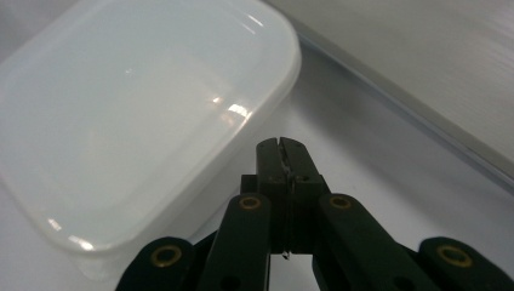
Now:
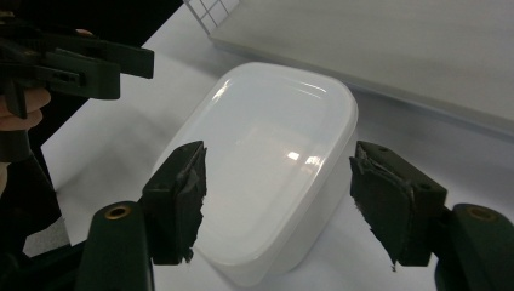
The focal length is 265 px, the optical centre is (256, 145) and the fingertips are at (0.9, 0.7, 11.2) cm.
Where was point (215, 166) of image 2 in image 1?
[84, 97]
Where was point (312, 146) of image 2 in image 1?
[234, 97]
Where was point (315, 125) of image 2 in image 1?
[244, 70]
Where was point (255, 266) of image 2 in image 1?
[118, 254]
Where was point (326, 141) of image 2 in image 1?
[253, 95]
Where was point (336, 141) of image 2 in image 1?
[267, 96]
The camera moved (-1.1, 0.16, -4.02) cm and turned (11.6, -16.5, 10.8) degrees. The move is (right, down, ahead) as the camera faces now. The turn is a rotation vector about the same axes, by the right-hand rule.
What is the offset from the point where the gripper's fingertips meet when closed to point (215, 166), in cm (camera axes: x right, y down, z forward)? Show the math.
Same point in image 1: (84, 97)
Lens distortion: small
With the camera's turn undone = (84, 97) rotated by (-11.6, 16.5, -10.8) degrees = (178, 176)
Parallax in x = 178 - 215 = -37 px
Pixels from centre = 178 - 256 = -78 px
Depth = (focal length * move right - pixels from centre * move ahead) / parallax = (265 * (-1.1) - (-78) * (-4.02)) / (-37) = (-291.5 - 313.56) / (-37) = -605.06 / (-37) = 16.4 cm
Right of the camera = (x - centre x) * depth / focal length = (215 - 256) * 16.4 / 265 = -2.5 cm
Down from the camera = (y - centre y) * depth / focal length = (166 - 145) * 16.4 / 265 = 1.3 cm
From the fingertips = (right, down, depth) - fingertips = (-2.5, 1.3, 16.4) - (0.9, 0.7, 11.2) = (-3.4, 0.6, 5.2) cm
Between the fingers? no
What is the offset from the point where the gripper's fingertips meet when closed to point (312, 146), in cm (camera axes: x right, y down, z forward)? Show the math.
Same point in image 1: (234, 97)
Lens distortion: small
With the camera's turn undone = (234, 97) rotated by (-11.6, 16.5, -10.8) degrees = (307, 149)
Parallax in x = 307 - 312 = -5 px, too small to triangulate
Depth by eye: about 14.1 cm
Right of the camera = (x - centre x) * depth / focal length = (312 - 256) * 14.1 / 265 = 3.0 cm
Down from the camera = (y - centre y) * depth / focal length = (146 - 145) * 14.1 / 265 = 0.1 cm
From the fingertips = (right, down, depth) - fingertips = (3.0, 0.1, 14.1) - (0.9, 0.7, 11.2) = (2.1, -0.6, 2.9) cm
Between the fingers? no
